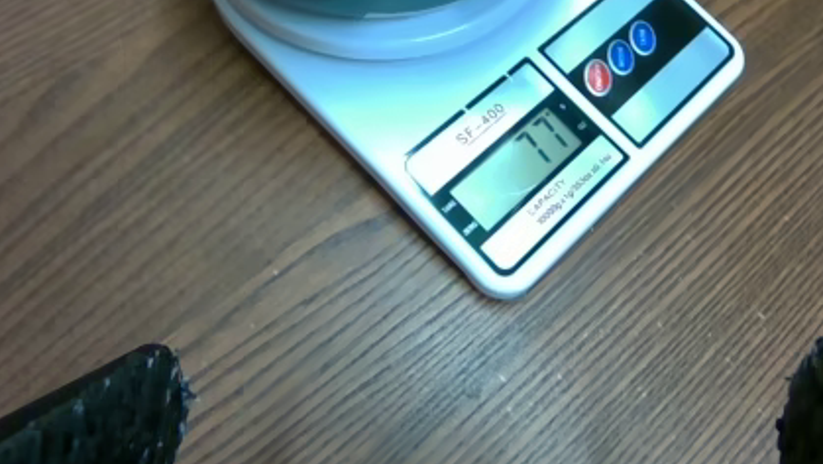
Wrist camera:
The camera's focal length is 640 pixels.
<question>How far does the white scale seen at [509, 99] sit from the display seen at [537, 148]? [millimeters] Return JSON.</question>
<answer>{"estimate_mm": 22}</answer>
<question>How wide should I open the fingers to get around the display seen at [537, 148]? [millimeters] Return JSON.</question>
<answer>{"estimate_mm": 20}</answer>
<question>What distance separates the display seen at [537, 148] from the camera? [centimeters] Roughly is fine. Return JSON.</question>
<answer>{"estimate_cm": 23}</answer>
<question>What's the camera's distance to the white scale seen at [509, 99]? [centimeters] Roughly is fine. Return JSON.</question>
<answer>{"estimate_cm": 24}</answer>
